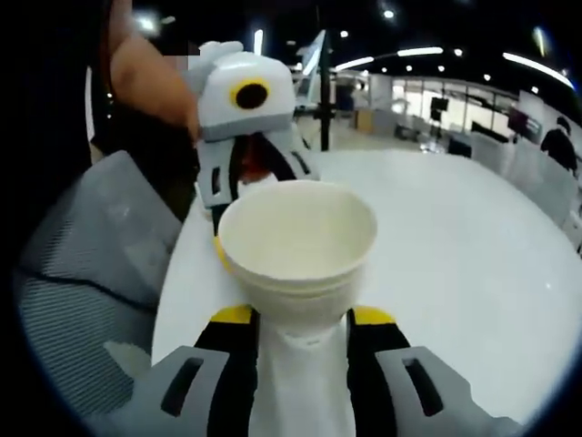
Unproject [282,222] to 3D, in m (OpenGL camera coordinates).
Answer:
(-0.011, -0.001, -0.117)

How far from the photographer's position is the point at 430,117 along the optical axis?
3282 millimetres

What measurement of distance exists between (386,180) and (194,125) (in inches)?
15.13

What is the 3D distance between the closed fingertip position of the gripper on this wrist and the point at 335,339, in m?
0.05

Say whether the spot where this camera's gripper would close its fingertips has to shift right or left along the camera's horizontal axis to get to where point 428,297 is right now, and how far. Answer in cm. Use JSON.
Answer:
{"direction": "right", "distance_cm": 12.5}

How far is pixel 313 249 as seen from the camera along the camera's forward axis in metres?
0.12

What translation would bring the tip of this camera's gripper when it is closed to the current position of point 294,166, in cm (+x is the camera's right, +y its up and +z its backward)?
(-1.7, 10.1, -2.7)

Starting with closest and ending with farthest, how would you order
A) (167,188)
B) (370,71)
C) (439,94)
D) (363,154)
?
(363,154) < (167,188) < (439,94) < (370,71)

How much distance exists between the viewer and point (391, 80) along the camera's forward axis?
13.903ft

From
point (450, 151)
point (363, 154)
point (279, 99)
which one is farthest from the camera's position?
point (450, 151)

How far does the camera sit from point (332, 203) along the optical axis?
112 mm

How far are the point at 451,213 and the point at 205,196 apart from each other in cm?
39.4

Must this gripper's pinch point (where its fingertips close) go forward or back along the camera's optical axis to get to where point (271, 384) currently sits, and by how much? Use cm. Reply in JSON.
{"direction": "back", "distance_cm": 2.2}

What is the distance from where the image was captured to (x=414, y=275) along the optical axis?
18.7cm

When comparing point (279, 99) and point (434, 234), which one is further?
point (434, 234)

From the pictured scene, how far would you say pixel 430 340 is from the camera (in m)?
0.12

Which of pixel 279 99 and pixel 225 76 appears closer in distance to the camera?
pixel 225 76

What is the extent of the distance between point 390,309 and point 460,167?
768mm

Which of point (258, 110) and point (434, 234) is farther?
point (434, 234)

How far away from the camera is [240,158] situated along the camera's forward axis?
0.17 metres

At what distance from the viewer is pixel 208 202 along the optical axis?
0.13m

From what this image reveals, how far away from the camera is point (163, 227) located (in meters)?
0.25

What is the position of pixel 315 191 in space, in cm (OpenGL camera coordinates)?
(0.9, 1.8, -11.5)

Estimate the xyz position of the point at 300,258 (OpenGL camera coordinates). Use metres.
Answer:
(0.000, -0.023, -0.119)

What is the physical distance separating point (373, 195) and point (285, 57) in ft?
20.77

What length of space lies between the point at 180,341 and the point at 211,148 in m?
0.17

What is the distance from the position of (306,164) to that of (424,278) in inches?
7.05
